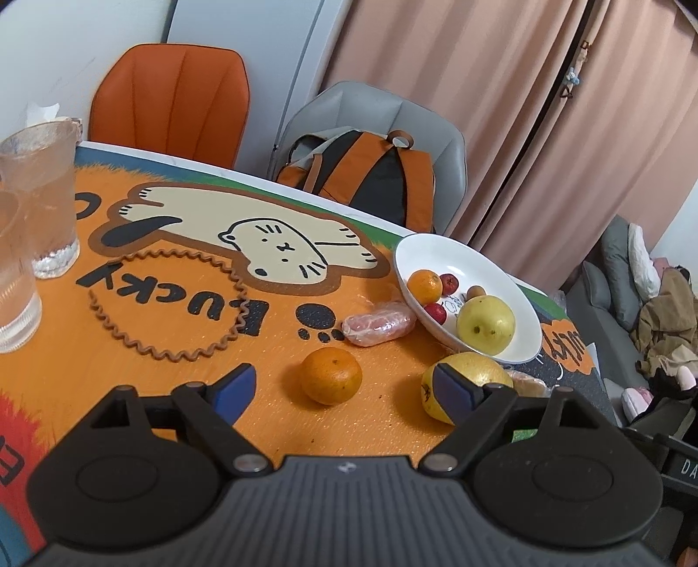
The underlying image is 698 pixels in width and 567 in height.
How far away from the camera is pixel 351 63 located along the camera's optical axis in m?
1.159

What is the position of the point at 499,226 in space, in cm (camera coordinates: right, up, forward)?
(81.8, 34.0, 157.0)

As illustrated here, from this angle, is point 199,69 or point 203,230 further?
point 199,69

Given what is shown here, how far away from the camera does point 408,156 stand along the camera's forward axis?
0.707 meters

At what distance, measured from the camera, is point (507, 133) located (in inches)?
49.32

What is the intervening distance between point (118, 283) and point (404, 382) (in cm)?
26.7

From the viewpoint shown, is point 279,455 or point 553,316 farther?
point 553,316

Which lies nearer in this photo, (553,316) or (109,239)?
(109,239)

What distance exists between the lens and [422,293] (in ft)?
1.074

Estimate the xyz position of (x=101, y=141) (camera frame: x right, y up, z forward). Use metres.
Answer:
(-0.690, 0.421, 0.650)

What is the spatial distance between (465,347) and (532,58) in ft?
4.955

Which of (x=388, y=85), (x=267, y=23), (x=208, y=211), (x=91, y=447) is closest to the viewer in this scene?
(x=91, y=447)

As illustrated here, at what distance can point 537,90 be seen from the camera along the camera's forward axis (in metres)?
1.091

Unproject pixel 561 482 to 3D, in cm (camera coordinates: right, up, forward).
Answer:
(4.3, -3.8, 4.5)

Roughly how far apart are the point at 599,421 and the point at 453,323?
28.4cm

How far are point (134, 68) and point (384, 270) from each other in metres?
0.915

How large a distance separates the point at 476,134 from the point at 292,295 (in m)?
1.420

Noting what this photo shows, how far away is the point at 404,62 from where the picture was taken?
114.2cm

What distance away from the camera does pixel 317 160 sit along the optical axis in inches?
26.07

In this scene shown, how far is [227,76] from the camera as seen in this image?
74.0 cm

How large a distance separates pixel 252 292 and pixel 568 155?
1.708m

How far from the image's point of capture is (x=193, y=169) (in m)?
0.422

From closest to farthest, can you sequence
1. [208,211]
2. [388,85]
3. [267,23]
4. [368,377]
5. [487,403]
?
[487,403] → [368,377] → [208,211] → [267,23] → [388,85]
